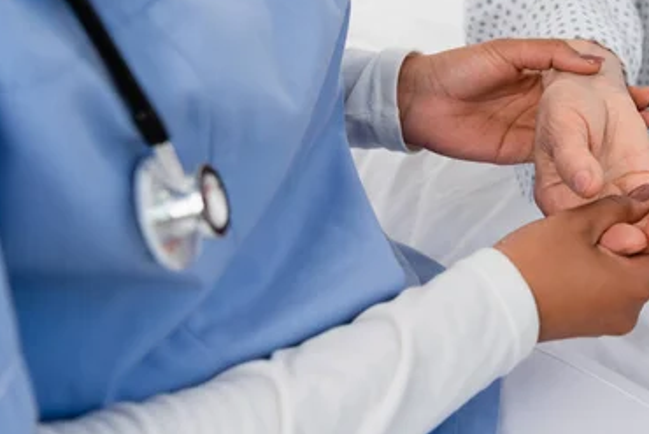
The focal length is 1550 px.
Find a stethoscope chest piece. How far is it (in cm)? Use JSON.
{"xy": [178, 208], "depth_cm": 60.0}
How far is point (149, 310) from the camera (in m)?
0.643
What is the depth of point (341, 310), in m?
0.731
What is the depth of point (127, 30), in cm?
62.0
